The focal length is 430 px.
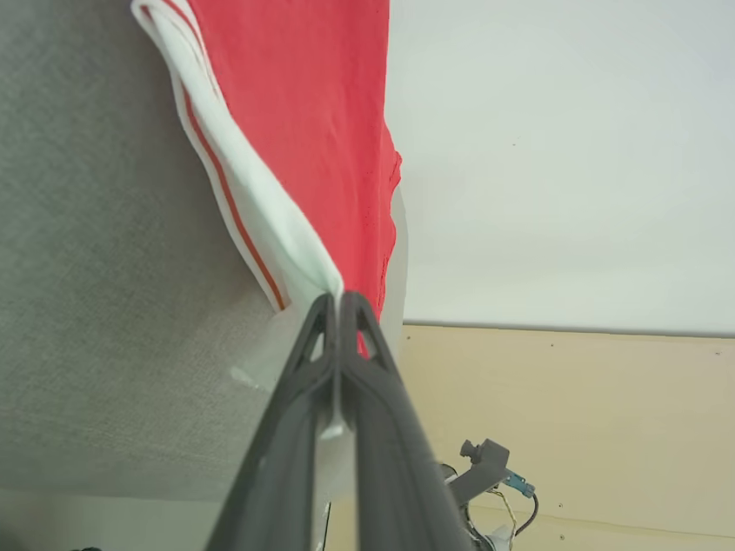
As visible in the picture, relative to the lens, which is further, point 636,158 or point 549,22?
point 636,158

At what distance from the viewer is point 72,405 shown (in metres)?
0.17

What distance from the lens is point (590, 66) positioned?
66.4 centimetres

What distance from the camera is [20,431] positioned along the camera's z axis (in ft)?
0.51

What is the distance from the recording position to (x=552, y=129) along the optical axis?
0.75 metres

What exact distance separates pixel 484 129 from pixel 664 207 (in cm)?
36.4

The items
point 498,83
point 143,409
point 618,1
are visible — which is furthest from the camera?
point 498,83

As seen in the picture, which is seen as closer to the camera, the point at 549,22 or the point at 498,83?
the point at 549,22

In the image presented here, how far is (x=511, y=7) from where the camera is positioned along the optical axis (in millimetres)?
607

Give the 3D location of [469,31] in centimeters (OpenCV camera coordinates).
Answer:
(14.8, -35.5, 63.5)

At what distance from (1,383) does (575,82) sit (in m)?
0.79

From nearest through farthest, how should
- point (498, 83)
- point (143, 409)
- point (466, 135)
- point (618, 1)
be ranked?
point (143, 409) < point (618, 1) < point (498, 83) < point (466, 135)

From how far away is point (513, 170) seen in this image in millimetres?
812

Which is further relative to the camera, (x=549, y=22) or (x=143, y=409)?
(x=549, y=22)

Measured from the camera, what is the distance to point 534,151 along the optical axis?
2.581ft

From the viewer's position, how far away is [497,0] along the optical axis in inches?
23.67

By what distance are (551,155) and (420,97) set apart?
258 millimetres

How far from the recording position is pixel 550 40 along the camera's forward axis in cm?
63.9

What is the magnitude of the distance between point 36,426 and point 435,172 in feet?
2.50

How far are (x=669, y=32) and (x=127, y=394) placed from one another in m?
0.79

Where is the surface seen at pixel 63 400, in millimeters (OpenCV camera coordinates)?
(-131, 54, 167)

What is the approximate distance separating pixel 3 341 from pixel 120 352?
0.05 metres

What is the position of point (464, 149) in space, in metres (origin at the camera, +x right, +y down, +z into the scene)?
(0.176, -0.230, 0.793)
